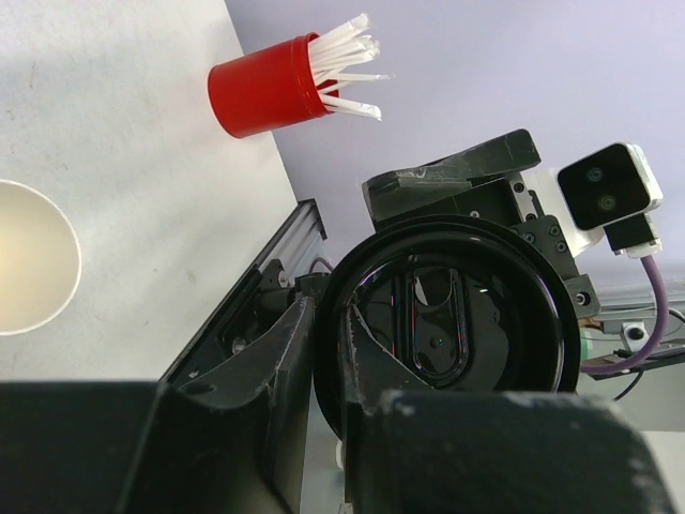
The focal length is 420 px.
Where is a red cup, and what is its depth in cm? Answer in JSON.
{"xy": [262, 91], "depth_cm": 55.0}
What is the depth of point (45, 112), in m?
0.36
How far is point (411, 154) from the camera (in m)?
0.76
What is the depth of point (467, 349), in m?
0.16
